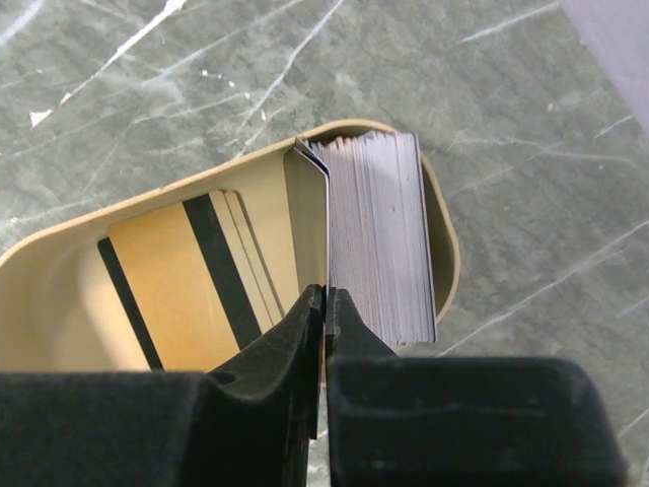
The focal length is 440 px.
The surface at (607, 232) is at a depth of 25.9 cm.
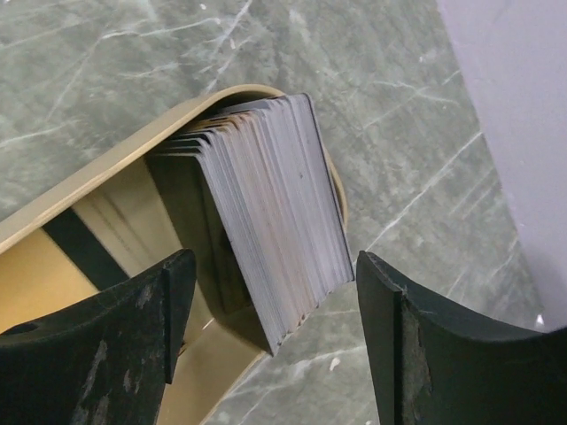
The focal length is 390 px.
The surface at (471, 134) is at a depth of 34.6 cm.
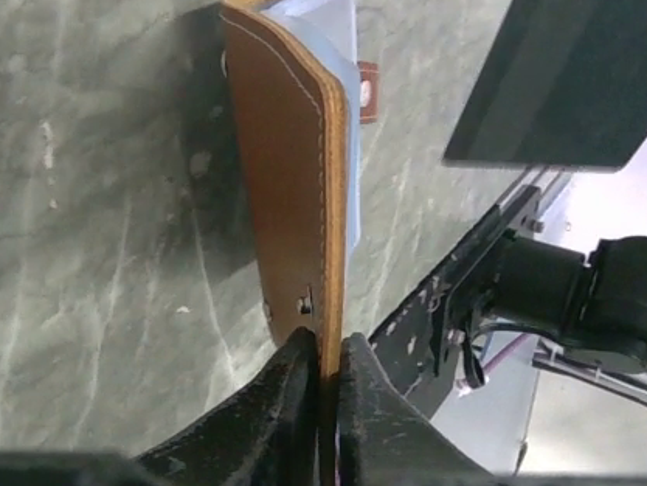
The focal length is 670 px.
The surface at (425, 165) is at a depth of 35.2 cm.
